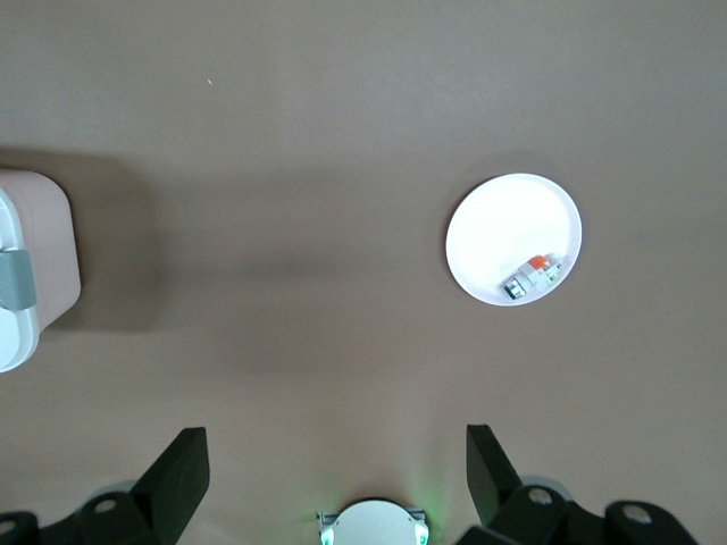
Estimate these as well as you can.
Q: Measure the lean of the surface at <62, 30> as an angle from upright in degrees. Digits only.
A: 90
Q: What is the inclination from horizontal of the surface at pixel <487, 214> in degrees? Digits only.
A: 2
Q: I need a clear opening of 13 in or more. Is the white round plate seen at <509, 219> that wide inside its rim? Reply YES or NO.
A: NO.
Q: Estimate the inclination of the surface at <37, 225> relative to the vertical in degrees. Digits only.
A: 11
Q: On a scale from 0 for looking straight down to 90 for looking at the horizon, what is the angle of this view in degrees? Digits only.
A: 18
